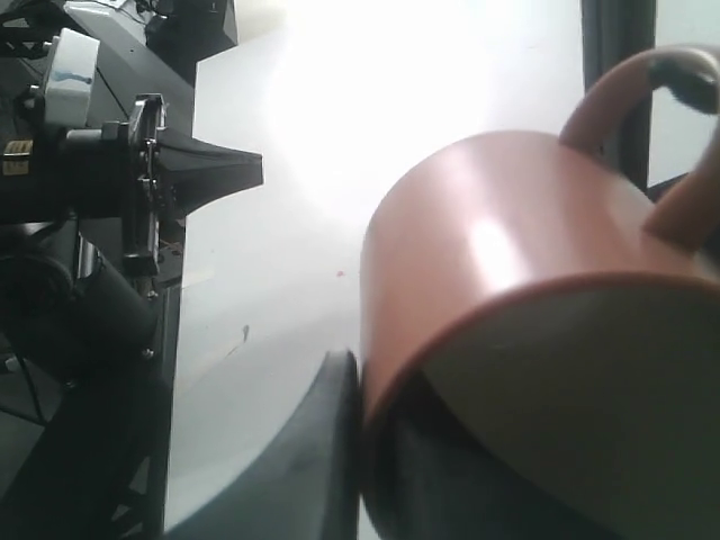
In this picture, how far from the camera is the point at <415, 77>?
0.767 meters
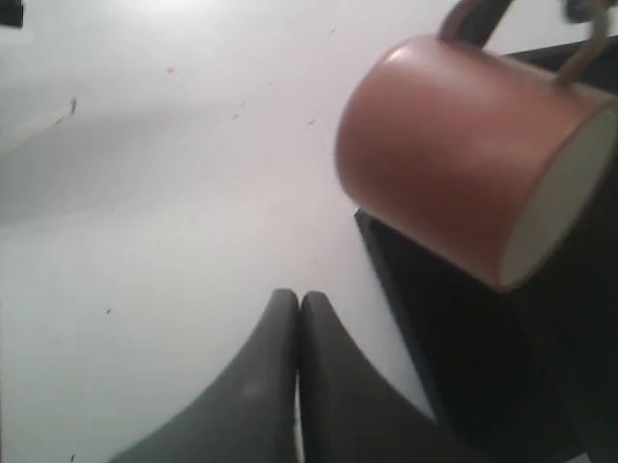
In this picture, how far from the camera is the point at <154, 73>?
0.517 meters
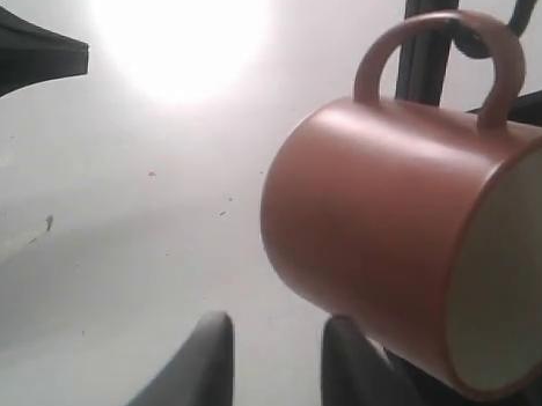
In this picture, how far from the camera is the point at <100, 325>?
0.445 meters
